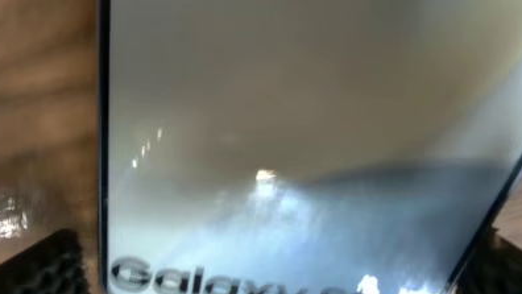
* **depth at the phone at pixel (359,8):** 6.8 centimetres
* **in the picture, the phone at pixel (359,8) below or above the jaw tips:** above
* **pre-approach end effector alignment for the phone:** right: 1.7 centimetres, up: 5.5 centimetres
